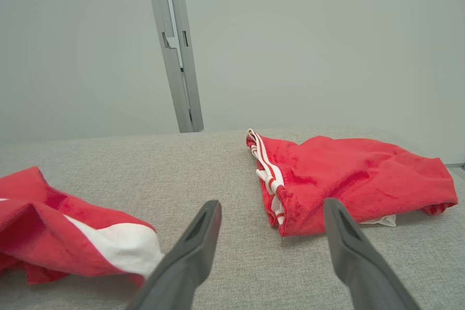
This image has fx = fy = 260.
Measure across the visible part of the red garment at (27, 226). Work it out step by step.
True size ~ 8.9 cm
Edge pixels: (13, 174), (42, 282)
Size in the image = sqrt((42 - 13)**2 + (282 - 174)**2) = 112 px
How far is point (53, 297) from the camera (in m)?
0.191
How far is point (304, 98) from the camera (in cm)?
76.1
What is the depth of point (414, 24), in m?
0.668
